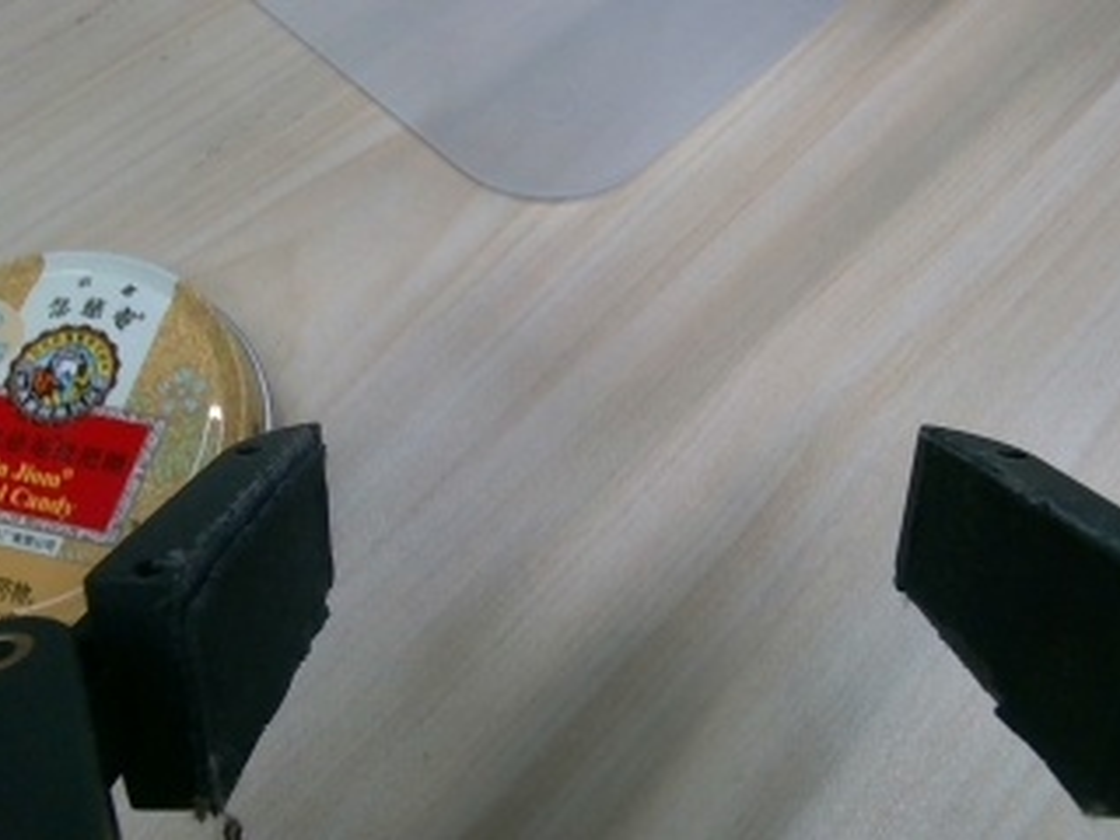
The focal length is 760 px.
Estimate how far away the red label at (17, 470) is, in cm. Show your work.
Actual span ~ 1.5 cm
Opposite edges: (9, 515), (27, 423)
Apparent span = sqrt((27 - 9)**2 + (515 - 423)**2) = 94 px
Depth = focal length * actual span / apparent span = 760 * 1.5 / 94 = 12.1 cm
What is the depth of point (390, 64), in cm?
18.2
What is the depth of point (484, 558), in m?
0.137
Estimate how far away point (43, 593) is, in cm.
11.1
